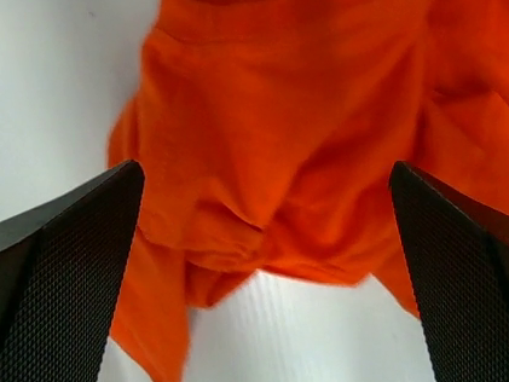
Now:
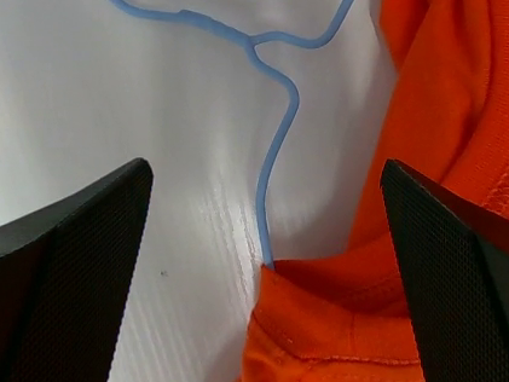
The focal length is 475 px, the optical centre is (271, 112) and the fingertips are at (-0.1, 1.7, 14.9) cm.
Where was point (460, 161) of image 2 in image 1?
out of view
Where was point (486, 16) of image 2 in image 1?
out of view
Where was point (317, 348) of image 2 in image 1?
[193, 35]
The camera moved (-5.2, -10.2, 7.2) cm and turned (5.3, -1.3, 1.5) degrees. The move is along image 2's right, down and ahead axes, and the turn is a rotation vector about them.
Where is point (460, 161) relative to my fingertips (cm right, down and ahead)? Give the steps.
Match in image 1: out of view, so can't triangulate
Depth by eye ≈ 15.9 cm
Right of the camera = (x - centre x) × depth / focal length = (460 - 271) × 15.9 / 475 = 6.3 cm
Down from the camera = (y - centre y) × depth / focal length = (161 - 112) × 15.9 / 475 = 1.6 cm
Offset = (right, down, depth) - fingertips = (6.3, 1.6, 15.9) - (-0.1, 1.7, 14.9) = (6.4, -0.1, 1.0) cm
Between the fingers? no
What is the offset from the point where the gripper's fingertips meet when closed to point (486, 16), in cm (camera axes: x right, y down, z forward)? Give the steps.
Match in image 1: out of view, so can't triangulate
Depth by eye ≈ 15.6 cm
Right of the camera = (x - centre x) × depth / focal length = (486 - 271) × 15.6 / 475 = 7.1 cm
Down from the camera = (y - centre y) × depth / focal length = (16 - 112) × 15.6 / 475 = -3.2 cm
Offset = (right, down, depth) - fingertips = (7.1, -3.2, 15.6) - (-0.1, 1.7, 14.9) = (7.2, -4.9, 0.7) cm
Between the fingers? no
